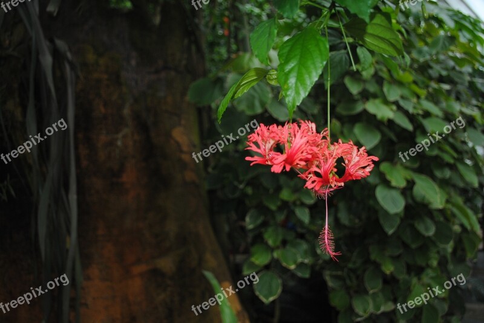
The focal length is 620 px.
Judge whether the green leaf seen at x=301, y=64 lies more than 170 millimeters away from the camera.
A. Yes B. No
A

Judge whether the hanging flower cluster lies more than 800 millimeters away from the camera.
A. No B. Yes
A

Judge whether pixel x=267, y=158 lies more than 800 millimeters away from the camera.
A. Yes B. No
B

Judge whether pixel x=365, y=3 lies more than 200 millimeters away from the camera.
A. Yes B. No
A

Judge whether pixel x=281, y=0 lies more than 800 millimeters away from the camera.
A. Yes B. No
B

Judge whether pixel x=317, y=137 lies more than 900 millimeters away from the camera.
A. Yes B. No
B

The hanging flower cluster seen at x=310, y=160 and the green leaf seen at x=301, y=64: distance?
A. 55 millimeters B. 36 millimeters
A

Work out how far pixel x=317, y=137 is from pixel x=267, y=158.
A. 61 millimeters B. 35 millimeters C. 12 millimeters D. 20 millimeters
B

